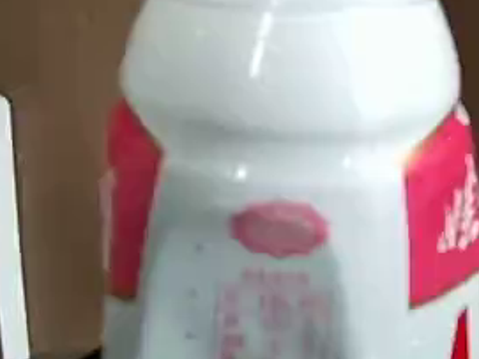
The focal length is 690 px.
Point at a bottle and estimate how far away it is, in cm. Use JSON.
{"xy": [296, 174], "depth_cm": 7.6}
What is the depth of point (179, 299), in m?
0.080
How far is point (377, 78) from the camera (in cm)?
7.7
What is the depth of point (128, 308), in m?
0.084
